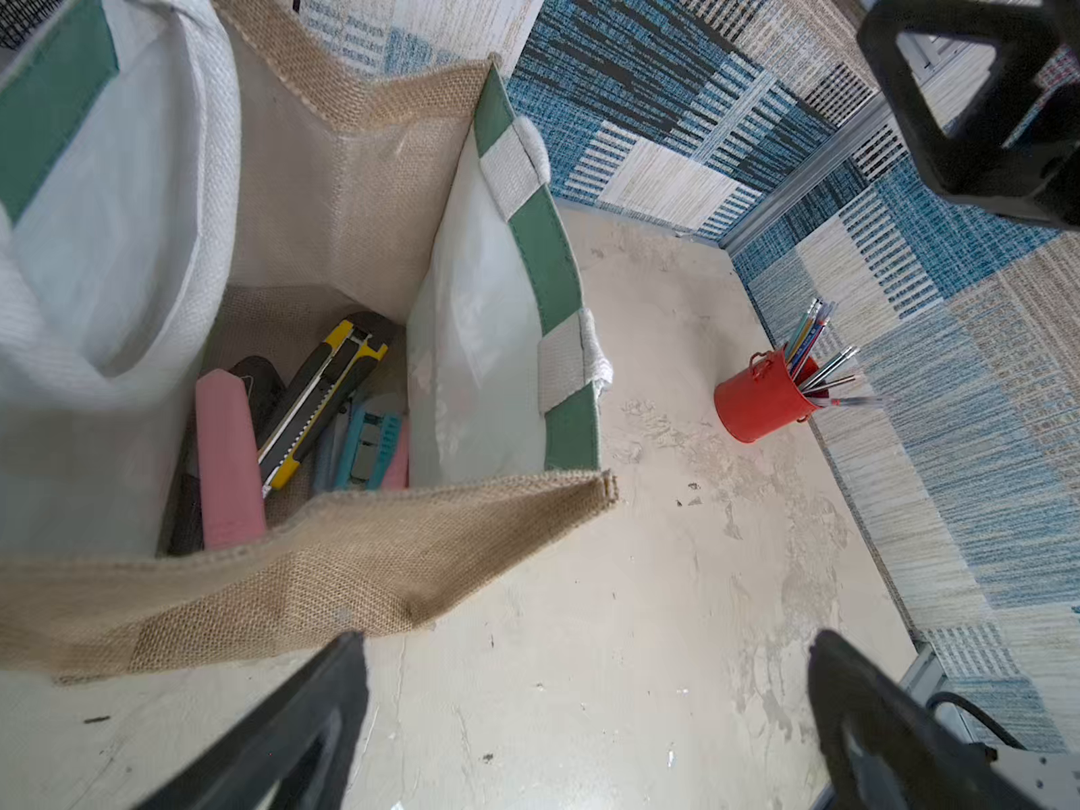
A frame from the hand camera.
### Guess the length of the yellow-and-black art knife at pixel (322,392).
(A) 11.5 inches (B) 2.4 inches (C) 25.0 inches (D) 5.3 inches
(D)

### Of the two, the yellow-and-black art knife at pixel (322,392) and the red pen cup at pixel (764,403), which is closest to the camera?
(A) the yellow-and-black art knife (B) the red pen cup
(A)

